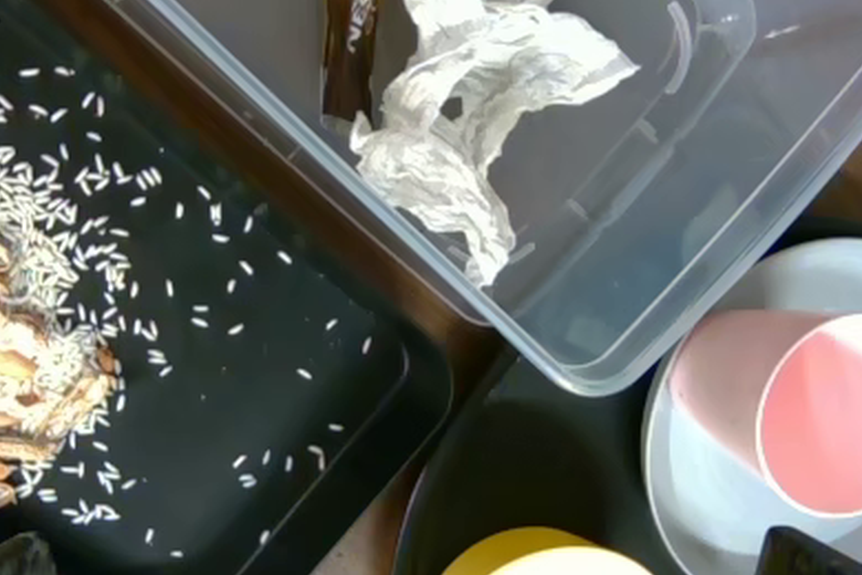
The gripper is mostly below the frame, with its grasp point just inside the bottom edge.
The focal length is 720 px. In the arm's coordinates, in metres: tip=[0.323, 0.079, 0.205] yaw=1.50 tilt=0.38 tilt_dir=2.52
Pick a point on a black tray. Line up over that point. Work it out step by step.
Black tray: pixel (535, 461)
Going straight down, the gripper lands at: (308, 329)
Gap right in the picture ~ 0.104 m
Gap up in the picture ~ -0.065 m
Picture right, in the arm's axes = (cos(yaw), sin(yaw)) = (cos(1.50), sin(1.50)) = (0.071, 0.997)
Picture up, in the arm's axes = (-sin(yaw), cos(yaw)) = (-0.997, 0.071)
Move = gap right * picture right + gap up * picture up = 0.104 * (0.071, 0.997) + (-0.065) * (-0.997, 0.071) = (0.072, 0.099) m
Target = tip + move = (0.323, 0.079) + (0.072, 0.099) = (0.395, 0.178) m
Distance to move = sqrt(0.072**2 + 0.099**2) = 0.122 m
Lined up before the move (within 0.02 m)? 0.122 >= 0.02, so no
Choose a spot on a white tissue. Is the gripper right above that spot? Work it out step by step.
White tissue: pixel (516, 58)
Going straight down, the gripper lands at: (308, 329)
Gap right in the picture ~ 0.082 m
Gap up in the picture ~ 0.111 m
Picture right, in the arm's axes = (cos(yaw), sin(yaw)) = (cos(1.50), sin(1.50)) = (0.071, 0.997)
Picture up, in the arm's axes = (-sin(yaw), cos(yaw)) = (-0.997, 0.071)
Move = gap right * picture right + gap up * picture up = 0.082 * (0.071, 0.997) + 0.111 * (-0.997, 0.071) = (-0.105, 0.090) m
Target = tip + move = (0.323, 0.079) + (-0.105, 0.090) = (0.218, 0.169) m
Distance to move = sqrt((-0.105)**2 + 0.090**2) = 0.138 m
Lined up (within 0.02 m)? 0.138 >= 0.02, so no
